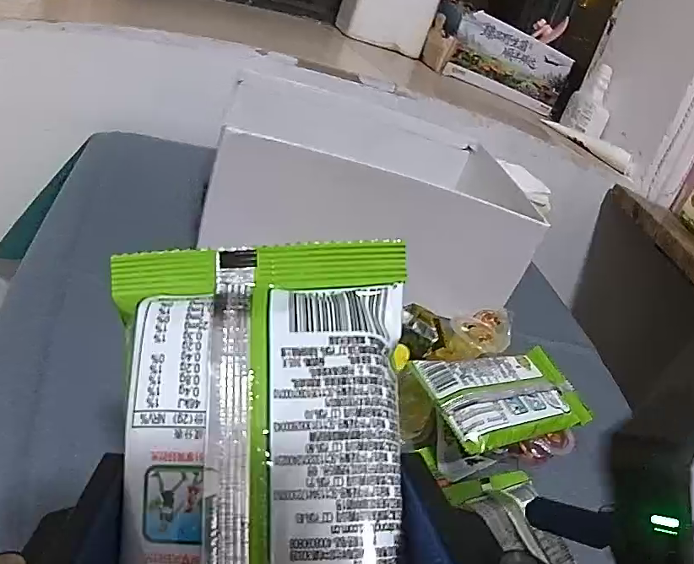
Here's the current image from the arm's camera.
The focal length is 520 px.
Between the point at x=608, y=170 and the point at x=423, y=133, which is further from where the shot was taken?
The point at x=608, y=170.
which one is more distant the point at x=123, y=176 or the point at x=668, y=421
The point at x=123, y=176.
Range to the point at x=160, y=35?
55.2 centimetres.
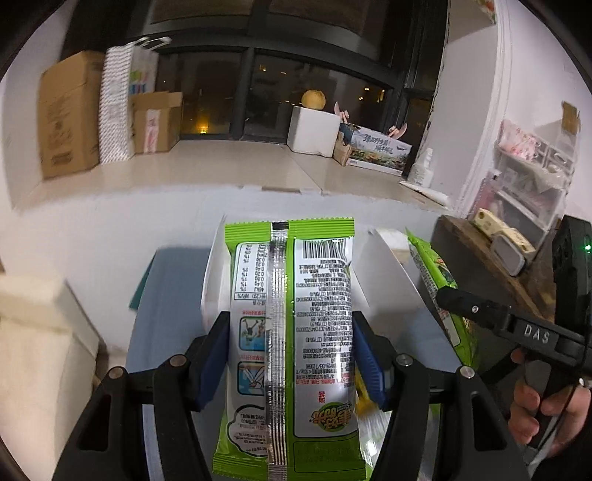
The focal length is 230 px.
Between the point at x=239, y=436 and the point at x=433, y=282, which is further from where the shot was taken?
The point at x=433, y=282.
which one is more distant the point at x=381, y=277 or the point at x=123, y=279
The point at x=123, y=279.
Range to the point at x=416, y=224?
65.6 centimetres.
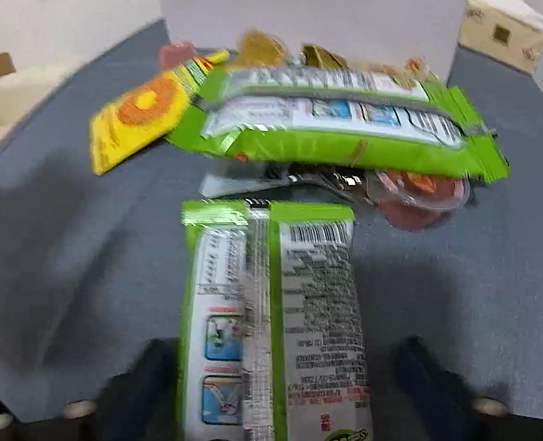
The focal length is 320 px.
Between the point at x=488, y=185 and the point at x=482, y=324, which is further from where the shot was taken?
The point at x=488, y=185.
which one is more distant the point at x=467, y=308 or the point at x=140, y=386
The point at x=467, y=308.
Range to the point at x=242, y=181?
16.4 centimetres.
